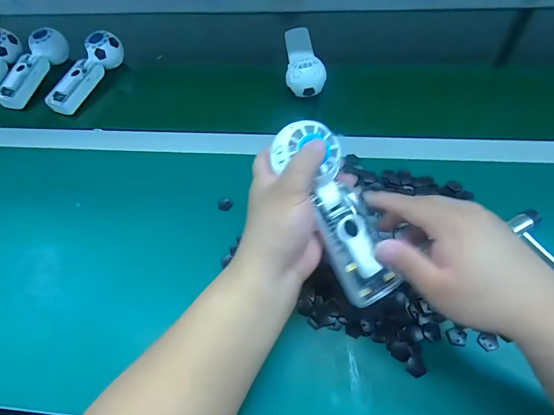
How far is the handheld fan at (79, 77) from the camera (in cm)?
60.9
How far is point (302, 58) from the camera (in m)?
0.563
